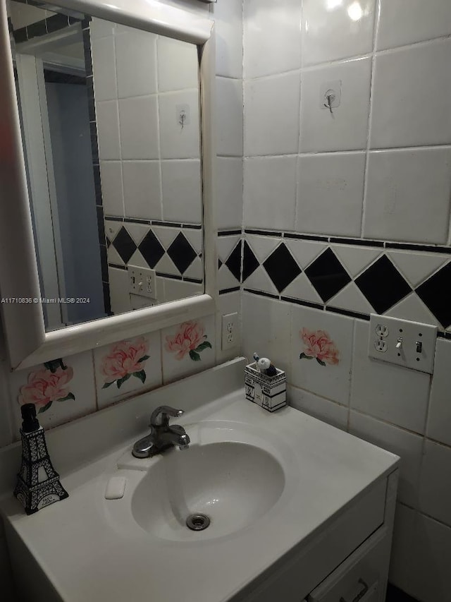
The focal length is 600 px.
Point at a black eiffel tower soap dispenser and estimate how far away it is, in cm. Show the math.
Position in the image: (36, 467)
Endpoints: (28, 404), (41, 508)
Apparent size = √((41 − 28)² + (508 − 404)²) = 105 px
Physical size ≈ 20.6 cm
Distance = focal length × physical size / apparent size = 600 × 20.6 / 105 = 117.7 cm
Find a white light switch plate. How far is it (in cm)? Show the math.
Position in the image: (402, 342)
Endpoints: (369, 330), (435, 353)
Apparent size = √((435 − 369)² + (353 − 330)²) = 70 px
Physical size ≈ 15.1 cm
Distance = focal length × physical size / apparent size = 600 × 15.1 / 70 = 129.4 cm
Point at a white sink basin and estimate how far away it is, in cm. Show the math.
Position in the image: (207, 490)
Endpoints: (131, 509), (283, 472)
Apparent size = √((283 − 131)² + (509 − 472)²) = 156 px
Physical size ≈ 35.4 cm
Distance = focal length × physical size / apparent size = 600 × 35.4 / 156 = 136.2 cm
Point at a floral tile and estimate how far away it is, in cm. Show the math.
Position in the image: (321, 353)
Endpoints: (312, 309), (332, 399)
Apparent size = √((332 − 312)² + (399 − 309)²) = 92 px
Physical size ≈ 22.5 cm
Distance = focal length × physical size / apparent size = 600 × 22.5 / 92 = 146.7 cm
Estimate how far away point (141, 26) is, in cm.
128.7
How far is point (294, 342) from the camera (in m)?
1.53
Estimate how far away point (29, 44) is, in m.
1.14
